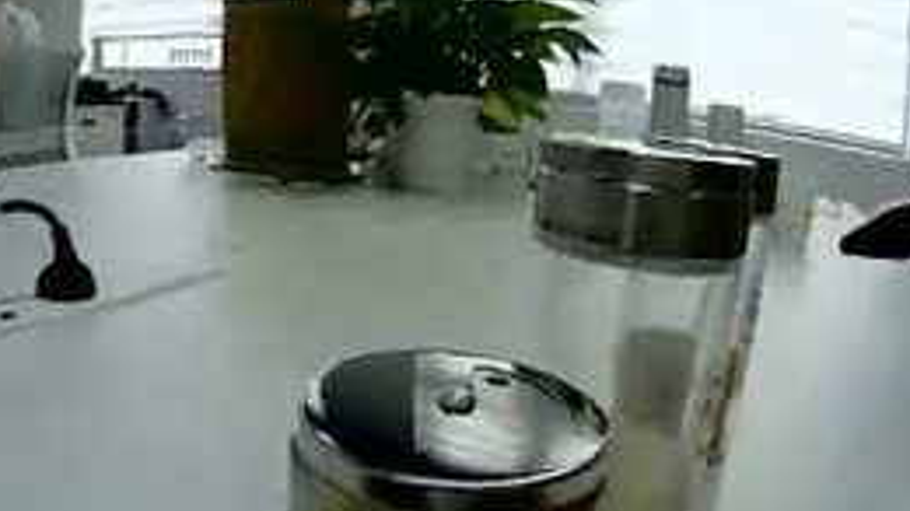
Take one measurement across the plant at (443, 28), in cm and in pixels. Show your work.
True size: about 29.0 cm
Edges: (356, 41), (578, 10)
Size in the image = sqrt((578 - 356)^2 + (41 - 10)^2) = 224 px
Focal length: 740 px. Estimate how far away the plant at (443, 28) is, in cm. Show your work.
Depth = focal length * true size / size in the image = 740 * 29.0 / 224 = 95.8 cm
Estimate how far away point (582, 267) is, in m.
0.158
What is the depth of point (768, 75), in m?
2.099
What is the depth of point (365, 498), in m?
0.081
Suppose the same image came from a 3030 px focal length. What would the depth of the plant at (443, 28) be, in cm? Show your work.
Depth = focal length * true size / size in the image = 3030 * 29.0 / 224 = 392.3 cm
